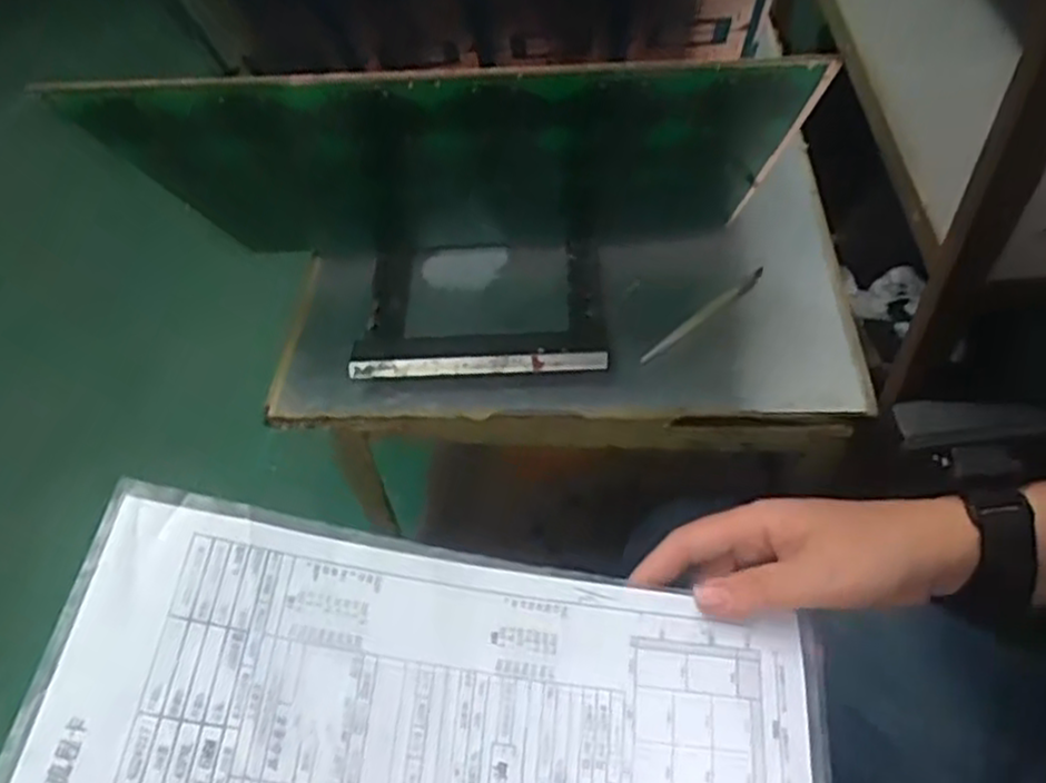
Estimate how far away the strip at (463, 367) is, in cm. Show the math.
Endpoints: (348, 370), (608, 359)
Physical size ≈ 20.0 cm
Size in the image = √((608 - 348)² + (370 - 359)²) = 260 px
Focal length ≈ 840 px
Distance from the camera = focal length · physical size / size in the image = 840 · 20.0 / 260 = 64.6 cm
